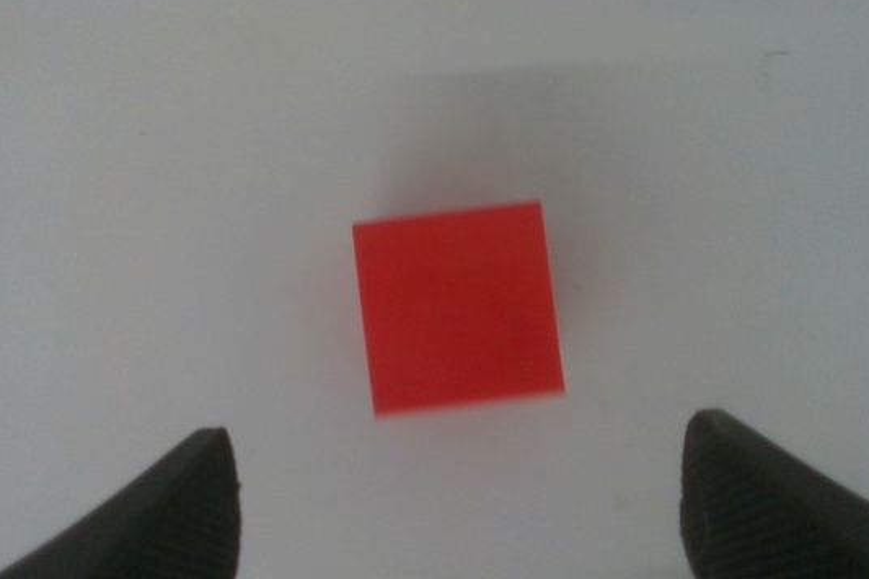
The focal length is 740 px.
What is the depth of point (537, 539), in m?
0.241
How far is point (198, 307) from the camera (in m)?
0.243
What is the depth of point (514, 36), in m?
0.248
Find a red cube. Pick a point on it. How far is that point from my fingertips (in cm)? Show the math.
Where the fingertips would meet: at (465, 478), depth ≈ 11.9 cm
Red cube: at (454, 274), depth ≈ 19.2 cm
Ahead = object depth − fingertip depth = 19.2 − 11.9 = 7.3 cm
Right of the fingertips ≈ -0.1 cm
Down from the fingertips ≈ -3.4 cm
Straight-line distance = √(ahead² + right² + down²) = √(7.3² + (-0.1)² + (-3.4)²) = 8.1 cm
